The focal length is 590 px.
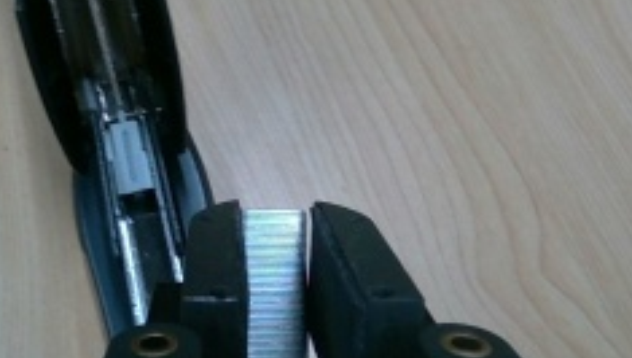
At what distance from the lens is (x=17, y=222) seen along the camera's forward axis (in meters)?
0.22

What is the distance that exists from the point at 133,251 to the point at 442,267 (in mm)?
119

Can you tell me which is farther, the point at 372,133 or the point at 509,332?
the point at 372,133

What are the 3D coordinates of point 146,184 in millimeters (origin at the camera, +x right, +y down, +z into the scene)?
(-56, 2, 189)

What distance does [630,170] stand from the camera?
0.27 m

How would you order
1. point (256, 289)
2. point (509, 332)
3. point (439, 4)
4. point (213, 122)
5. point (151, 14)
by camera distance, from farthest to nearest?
point (439, 4)
point (213, 122)
point (509, 332)
point (151, 14)
point (256, 289)

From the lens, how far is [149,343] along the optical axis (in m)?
0.07

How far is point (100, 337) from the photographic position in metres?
0.20

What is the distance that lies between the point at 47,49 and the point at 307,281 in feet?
0.42

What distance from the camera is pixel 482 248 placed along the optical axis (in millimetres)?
239

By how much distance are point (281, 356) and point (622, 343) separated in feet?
0.57

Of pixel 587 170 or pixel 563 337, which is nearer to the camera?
pixel 563 337

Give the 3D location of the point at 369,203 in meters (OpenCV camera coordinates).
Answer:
(0.021, 0.010, 0.243)

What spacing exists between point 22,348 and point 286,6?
19.7 centimetres

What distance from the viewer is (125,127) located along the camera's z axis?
0.651ft

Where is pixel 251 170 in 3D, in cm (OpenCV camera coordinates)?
(-2.8, -0.3, 24.5)

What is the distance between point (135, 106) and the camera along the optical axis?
7.96 inches

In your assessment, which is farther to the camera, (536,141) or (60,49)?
(536,141)

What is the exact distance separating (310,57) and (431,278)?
116mm

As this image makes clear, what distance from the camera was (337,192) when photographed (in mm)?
244

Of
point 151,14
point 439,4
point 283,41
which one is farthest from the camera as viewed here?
point 439,4

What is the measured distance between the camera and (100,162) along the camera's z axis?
0.19 metres
